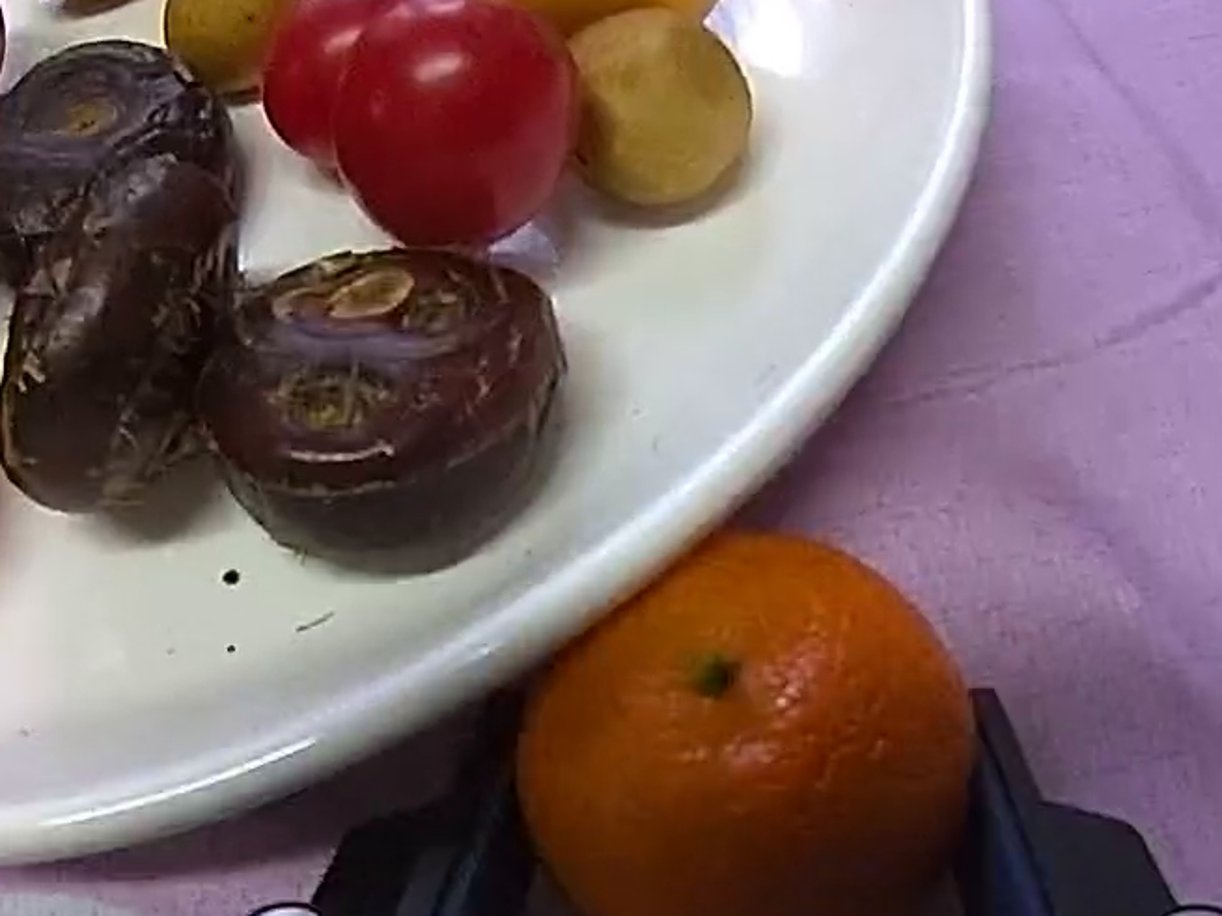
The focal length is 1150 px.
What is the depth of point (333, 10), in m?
0.146
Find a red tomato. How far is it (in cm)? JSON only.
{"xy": [459, 90], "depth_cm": 12.5}
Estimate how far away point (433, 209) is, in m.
0.130
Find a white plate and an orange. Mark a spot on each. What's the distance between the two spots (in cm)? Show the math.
White plate: pixel (86, 689), depth ≈ 11.8 cm
Orange: pixel (750, 756), depth ≈ 9.3 cm
Difference across the image ≈ 7.8 cm
Depth difference = 11.8 - 9.3 = 2.5 cm
Straight-line distance = sqrt(difference across the image^2 + depth difference^2) = sqrt(7.8^2 + 2.5^2) = 8.2 cm
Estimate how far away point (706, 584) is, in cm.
10.2
